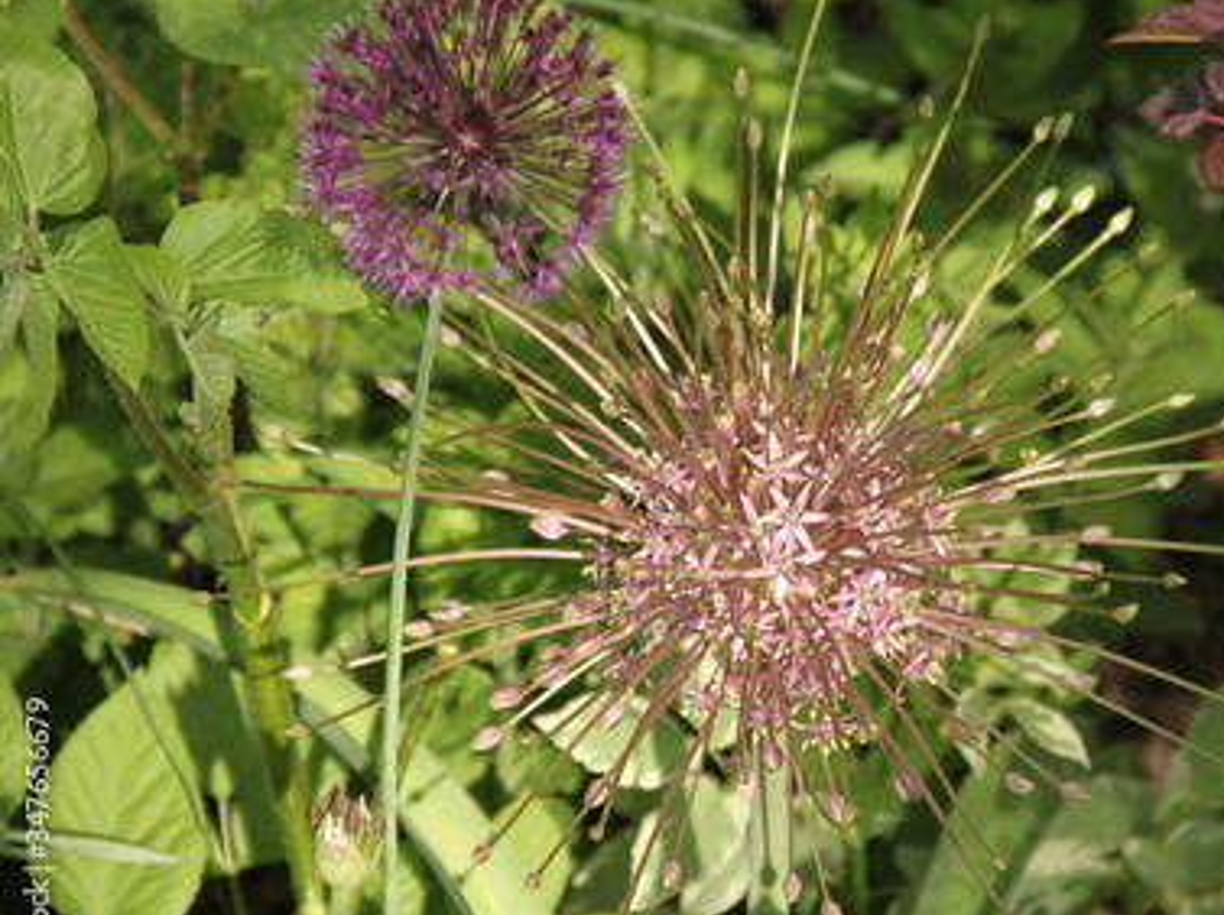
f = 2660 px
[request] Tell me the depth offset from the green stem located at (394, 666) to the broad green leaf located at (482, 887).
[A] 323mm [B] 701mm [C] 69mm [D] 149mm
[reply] D
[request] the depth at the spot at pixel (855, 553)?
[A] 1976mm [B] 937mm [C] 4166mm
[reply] B
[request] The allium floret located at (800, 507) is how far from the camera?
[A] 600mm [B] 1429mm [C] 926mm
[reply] C
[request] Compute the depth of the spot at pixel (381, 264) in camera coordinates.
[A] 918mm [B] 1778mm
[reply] A
